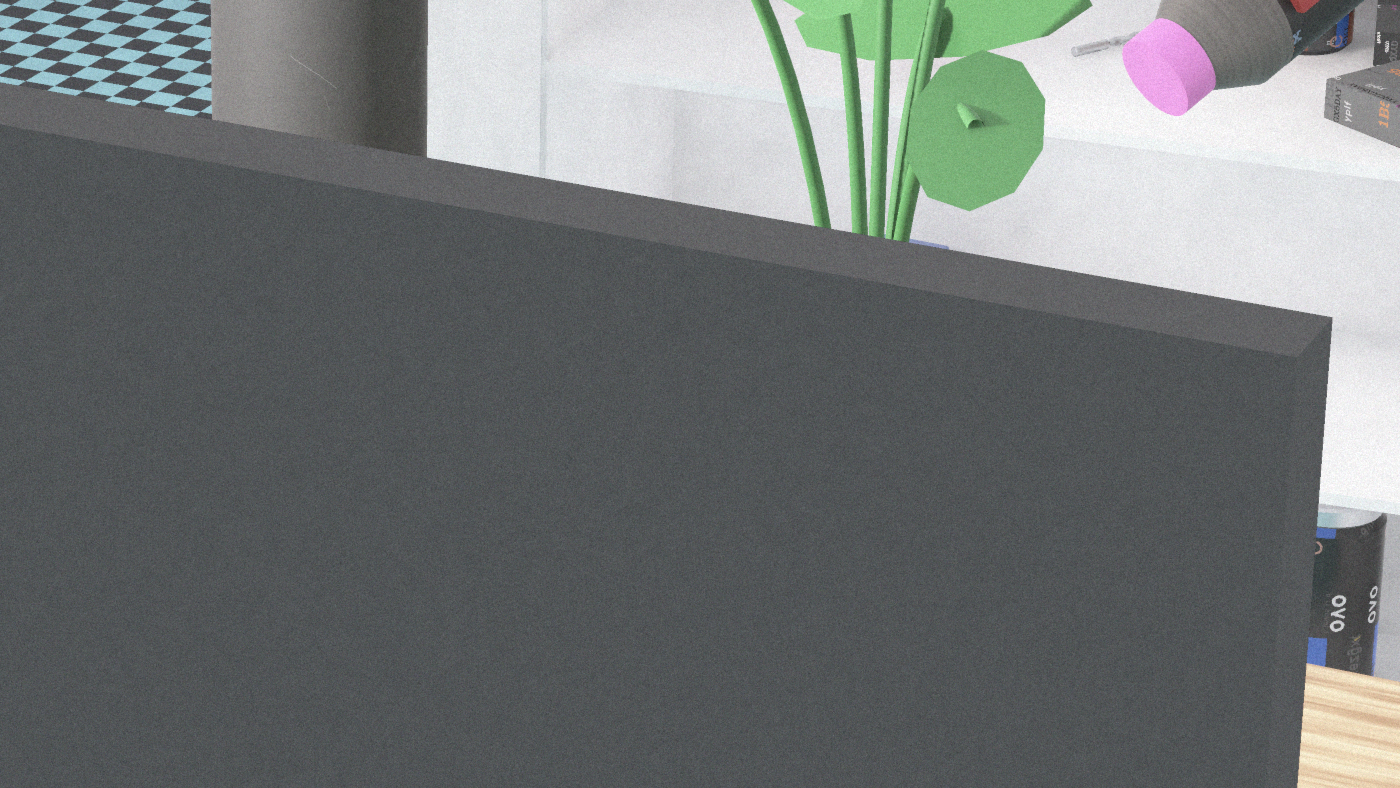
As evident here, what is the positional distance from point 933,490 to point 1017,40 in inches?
16.74

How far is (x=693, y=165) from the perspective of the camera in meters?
3.881

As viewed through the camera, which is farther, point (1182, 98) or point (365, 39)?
point (1182, 98)

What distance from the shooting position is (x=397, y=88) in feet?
4.639

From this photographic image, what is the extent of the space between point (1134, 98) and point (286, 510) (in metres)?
2.577

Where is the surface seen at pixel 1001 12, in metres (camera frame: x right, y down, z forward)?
(0.076, -0.096, 1.346)

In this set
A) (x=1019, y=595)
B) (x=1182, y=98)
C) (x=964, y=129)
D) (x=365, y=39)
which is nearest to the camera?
(x=1019, y=595)

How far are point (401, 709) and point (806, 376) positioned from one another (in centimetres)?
11.3

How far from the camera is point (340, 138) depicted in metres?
1.409

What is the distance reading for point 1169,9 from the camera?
1743 millimetres

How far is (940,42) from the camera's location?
1351mm

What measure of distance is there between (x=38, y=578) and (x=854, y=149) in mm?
357

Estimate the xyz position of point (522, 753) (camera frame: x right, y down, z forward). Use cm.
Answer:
(-3.3, 6.6, 97.9)

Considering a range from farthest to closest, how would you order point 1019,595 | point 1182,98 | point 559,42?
point 559,42 → point 1182,98 → point 1019,595

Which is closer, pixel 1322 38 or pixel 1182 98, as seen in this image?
pixel 1182 98

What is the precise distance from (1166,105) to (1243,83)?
0.087ft

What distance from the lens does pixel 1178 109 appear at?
1745 mm

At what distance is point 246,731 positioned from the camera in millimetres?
1003

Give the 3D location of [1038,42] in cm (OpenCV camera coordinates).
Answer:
(23.1, -23.9, 362.4)

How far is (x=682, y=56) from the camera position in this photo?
358.0cm

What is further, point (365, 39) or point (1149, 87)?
point (1149, 87)

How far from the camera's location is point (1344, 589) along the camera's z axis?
3709 mm

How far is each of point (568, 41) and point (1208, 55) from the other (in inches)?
74.36
